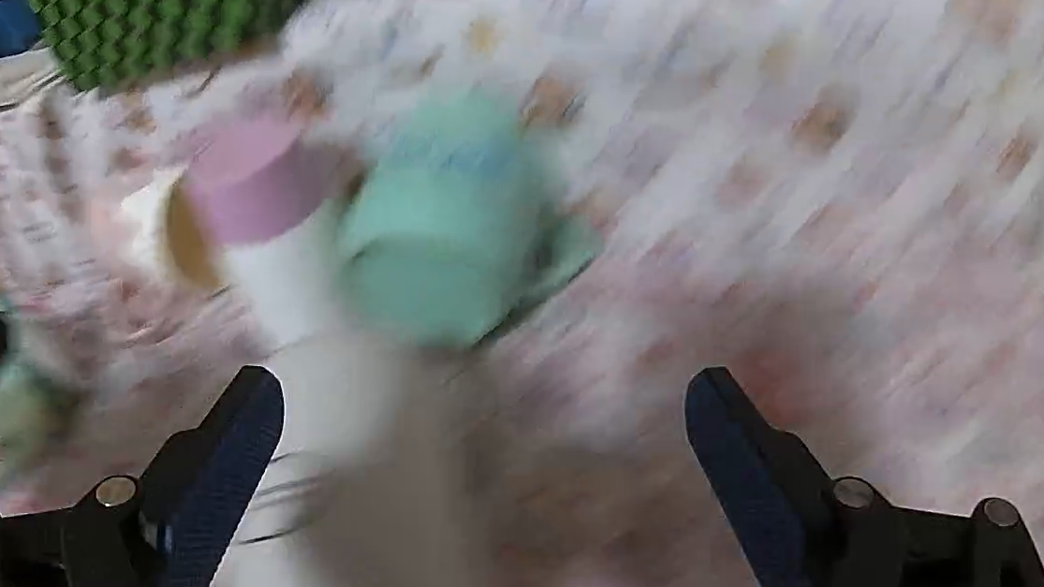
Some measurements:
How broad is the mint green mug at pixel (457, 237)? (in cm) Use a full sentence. The real-world width of the mint green mug at pixel (457, 237) is close to 10.9cm.
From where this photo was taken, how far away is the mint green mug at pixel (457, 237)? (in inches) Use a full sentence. The mint green mug at pixel (457, 237) has a depth from the camera of 8.9in.
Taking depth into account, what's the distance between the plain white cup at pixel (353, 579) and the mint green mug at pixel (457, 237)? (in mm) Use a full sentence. The direct distance between the plain white cup at pixel (353, 579) and the mint green mug at pixel (457, 237) works out to 136mm.
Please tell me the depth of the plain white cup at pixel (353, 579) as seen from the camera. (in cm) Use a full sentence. The plain white cup at pixel (353, 579) appears at a camera distance of 12.1cm.
